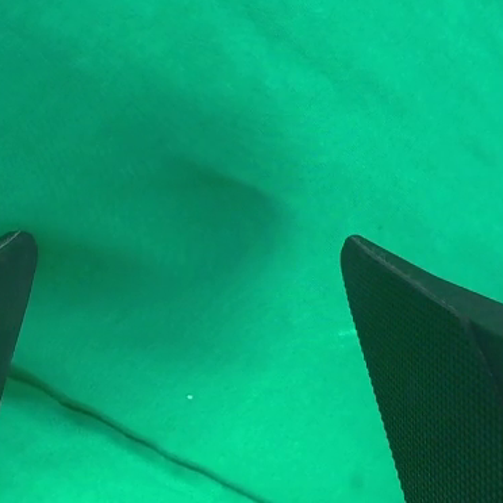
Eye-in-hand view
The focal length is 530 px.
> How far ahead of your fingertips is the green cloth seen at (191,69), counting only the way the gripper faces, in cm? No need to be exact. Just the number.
4
